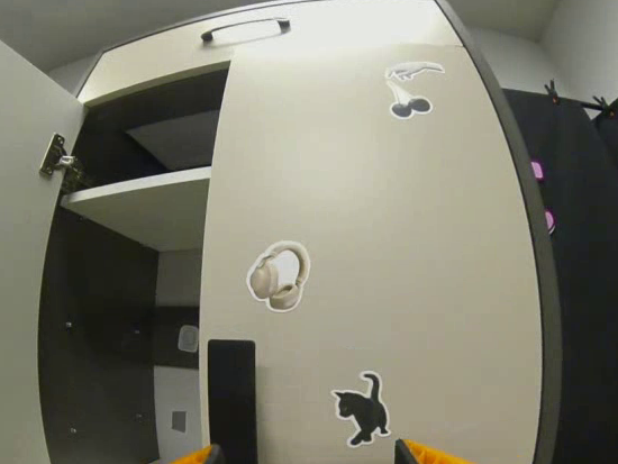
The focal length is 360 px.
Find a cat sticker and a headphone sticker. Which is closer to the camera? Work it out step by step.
Cat sticker: pixel (359, 407), depth ≈ 22.3 cm
Headphone sticker: pixel (279, 272), depth ≈ 25.3 cm
Depths: 22.3 < 25.3
Closer to the camera: cat sticker
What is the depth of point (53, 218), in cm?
35.3
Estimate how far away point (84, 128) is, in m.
0.38
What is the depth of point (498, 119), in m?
0.25
